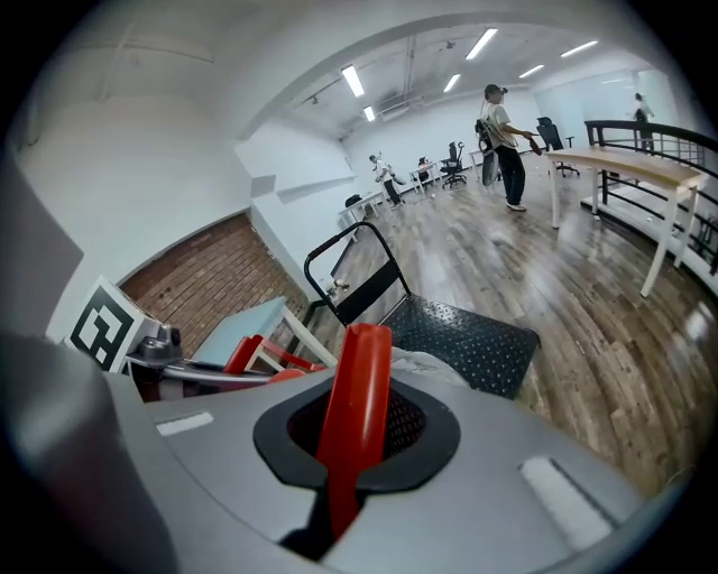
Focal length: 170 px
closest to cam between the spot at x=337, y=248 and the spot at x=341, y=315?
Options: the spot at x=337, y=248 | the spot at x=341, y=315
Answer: the spot at x=341, y=315
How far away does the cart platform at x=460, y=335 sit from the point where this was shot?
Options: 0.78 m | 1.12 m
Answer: 0.78 m
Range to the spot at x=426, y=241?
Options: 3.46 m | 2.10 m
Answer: 2.10 m
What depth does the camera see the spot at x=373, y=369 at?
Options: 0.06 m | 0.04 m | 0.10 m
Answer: 0.06 m
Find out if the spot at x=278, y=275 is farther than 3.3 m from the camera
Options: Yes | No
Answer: No
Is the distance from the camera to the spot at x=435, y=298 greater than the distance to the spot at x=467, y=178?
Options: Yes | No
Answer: No
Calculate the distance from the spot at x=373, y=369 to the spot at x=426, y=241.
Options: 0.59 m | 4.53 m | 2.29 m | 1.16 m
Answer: 2.29 m
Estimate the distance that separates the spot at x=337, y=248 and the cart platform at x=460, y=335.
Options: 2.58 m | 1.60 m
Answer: 2.58 m
